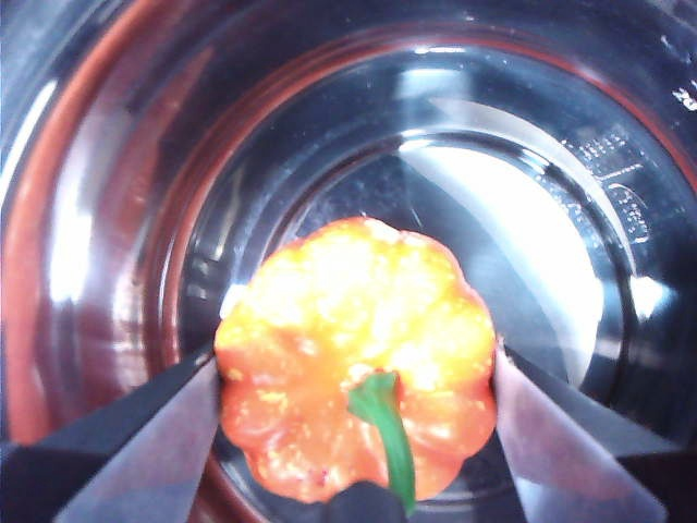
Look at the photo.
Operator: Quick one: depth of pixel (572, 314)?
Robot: Depth: 0.185 m.
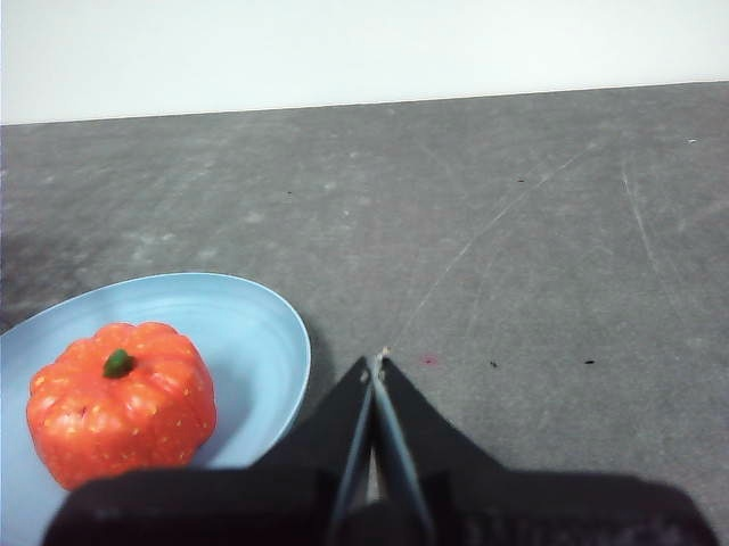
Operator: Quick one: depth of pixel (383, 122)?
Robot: Depth: 0.662 m.
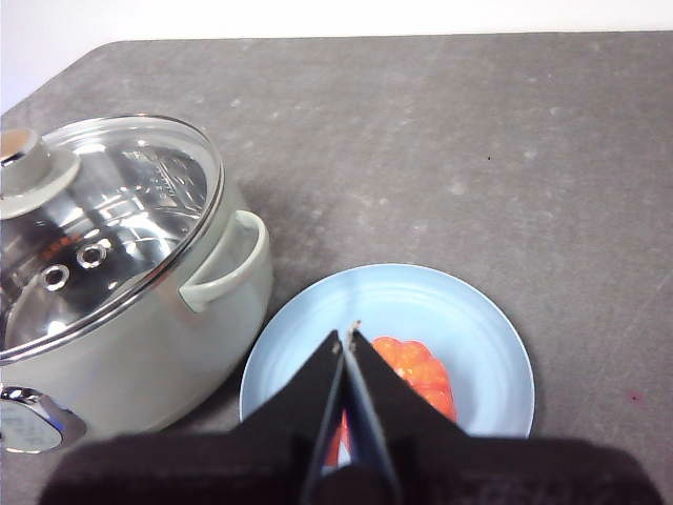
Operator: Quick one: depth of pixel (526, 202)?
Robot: Depth: 0.443 m.
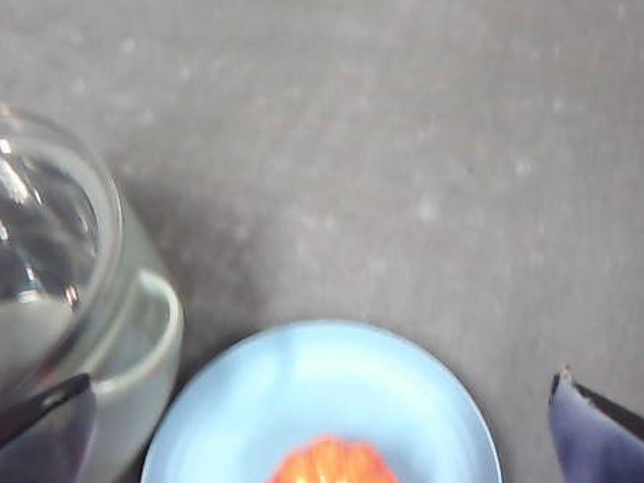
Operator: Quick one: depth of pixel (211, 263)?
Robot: Depth: 0.484 m.
